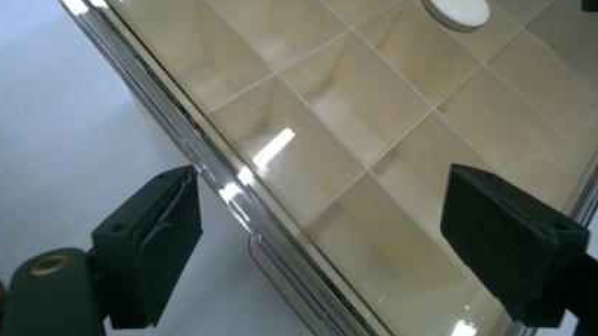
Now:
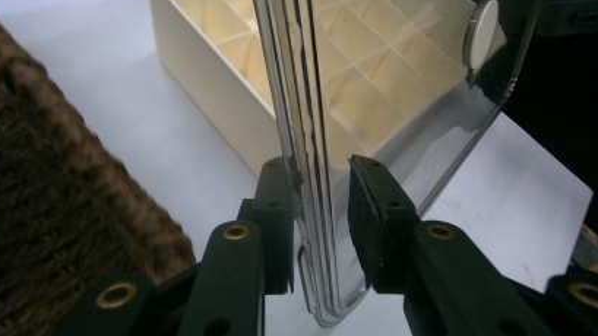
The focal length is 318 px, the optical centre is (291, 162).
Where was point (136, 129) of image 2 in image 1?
hidden
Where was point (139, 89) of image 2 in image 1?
[115, 168]
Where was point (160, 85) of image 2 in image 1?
[144, 156]
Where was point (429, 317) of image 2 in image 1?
on the gripper
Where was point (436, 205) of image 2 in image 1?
hidden
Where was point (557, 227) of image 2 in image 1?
out of view
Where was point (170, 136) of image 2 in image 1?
hidden
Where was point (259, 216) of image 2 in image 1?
on the gripper
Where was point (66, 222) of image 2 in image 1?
out of view
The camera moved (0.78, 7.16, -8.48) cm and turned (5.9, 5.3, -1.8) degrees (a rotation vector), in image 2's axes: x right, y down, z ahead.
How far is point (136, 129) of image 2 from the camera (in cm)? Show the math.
Match in image 1: hidden, so can't triangulate
Depth by eye ≈ 22.3 cm
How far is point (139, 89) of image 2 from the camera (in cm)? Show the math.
Match in image 1: (115, 168)
Lens distortion: small
Corrected for the turn = (115, 168) rotated by (-5.9, -5.3, 1.8) degrees = (72, 196)
Disparity in y = 196 − 89 = 107 px
Pixels from centre = 196 − 162 = 34 px
Depth = (focal length × move down − pixels from centre × move ahead) ÷ disparity = (318 × 7.16 − 34 × (-8.48)) ÷ 107 = (2276.88 − (-288.32)) ÷ 107 = 2565.2 ÷ 107 = 24.0 cm
